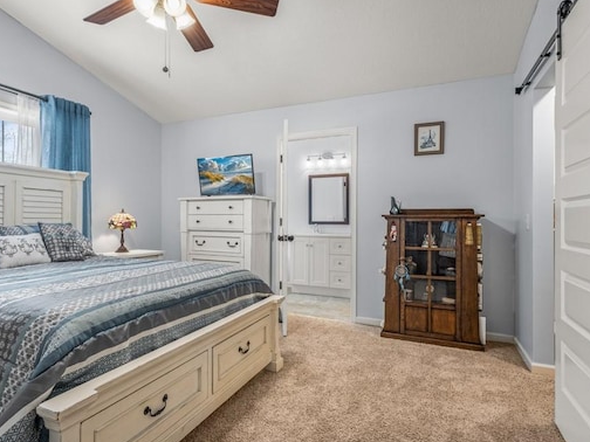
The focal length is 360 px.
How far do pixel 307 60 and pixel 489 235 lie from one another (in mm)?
2325

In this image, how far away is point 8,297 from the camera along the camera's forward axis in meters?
1.39

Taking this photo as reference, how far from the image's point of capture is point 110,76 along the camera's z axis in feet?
12.8

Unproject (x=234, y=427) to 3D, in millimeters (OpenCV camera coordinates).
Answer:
(-311, 1054, 1841)

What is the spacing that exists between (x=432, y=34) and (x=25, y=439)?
11.4 ft

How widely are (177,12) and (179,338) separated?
1729 millimetres

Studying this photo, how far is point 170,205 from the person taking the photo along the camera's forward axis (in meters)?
4.81

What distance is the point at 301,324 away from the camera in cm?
377

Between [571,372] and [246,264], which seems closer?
[571,372]

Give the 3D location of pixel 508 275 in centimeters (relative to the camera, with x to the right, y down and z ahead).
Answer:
(189, 48, 339)

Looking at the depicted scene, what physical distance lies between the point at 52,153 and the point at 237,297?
8.38ft

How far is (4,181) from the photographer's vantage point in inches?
112

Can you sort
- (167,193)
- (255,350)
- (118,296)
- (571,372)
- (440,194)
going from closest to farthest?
(118,296) < (571,372) < (255,350) < (440,194) < (167,193)

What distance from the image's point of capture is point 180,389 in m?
1.65

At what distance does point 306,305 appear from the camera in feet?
15.3

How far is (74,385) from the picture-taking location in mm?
1151

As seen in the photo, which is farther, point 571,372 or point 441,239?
point 441,239

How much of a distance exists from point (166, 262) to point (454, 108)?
2.95m

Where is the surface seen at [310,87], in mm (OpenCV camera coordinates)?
(154, -1389, 3786)

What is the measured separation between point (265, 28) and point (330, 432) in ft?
9.77

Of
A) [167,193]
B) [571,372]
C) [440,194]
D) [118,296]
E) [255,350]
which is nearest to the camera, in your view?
[118,296]

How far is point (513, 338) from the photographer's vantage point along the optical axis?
11.0 feet

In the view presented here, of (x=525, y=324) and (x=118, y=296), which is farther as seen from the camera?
(x=525, y=324)
